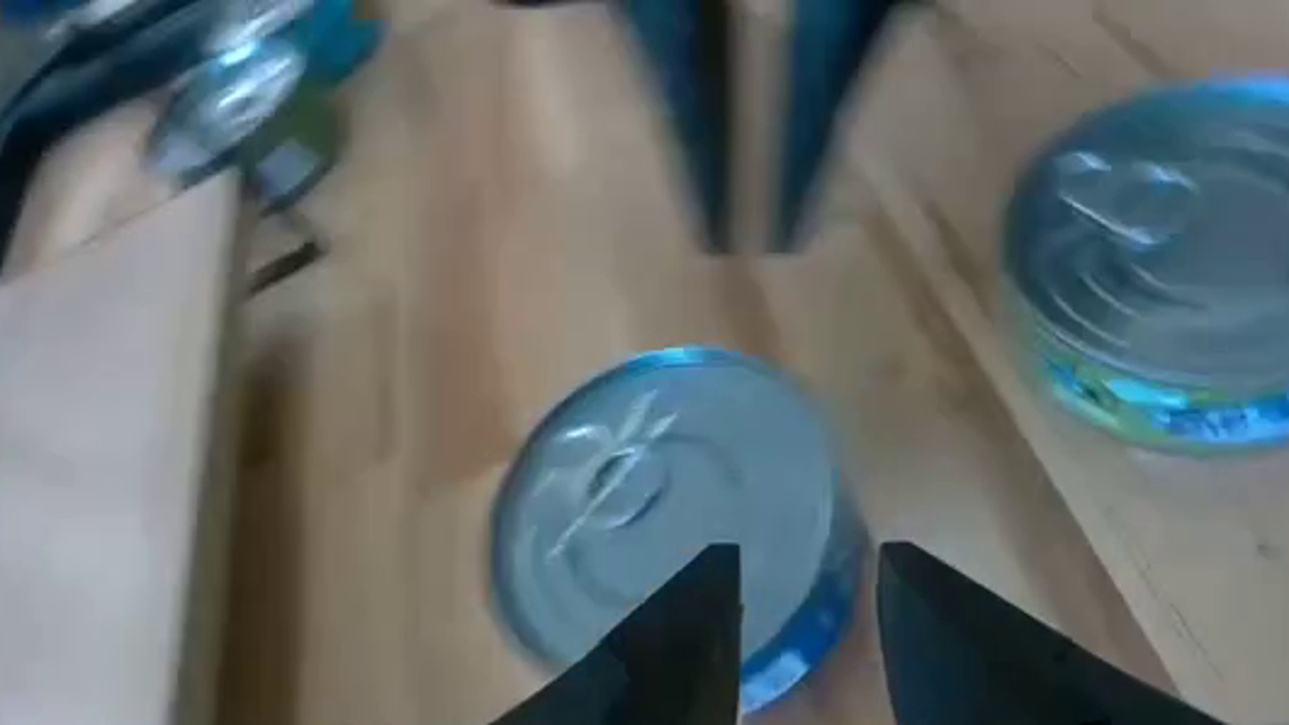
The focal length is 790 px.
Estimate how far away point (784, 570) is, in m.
0.16
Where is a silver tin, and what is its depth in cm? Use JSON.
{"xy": [670, 526], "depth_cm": 17.4}
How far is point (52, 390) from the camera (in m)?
0.26
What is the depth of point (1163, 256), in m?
0.17
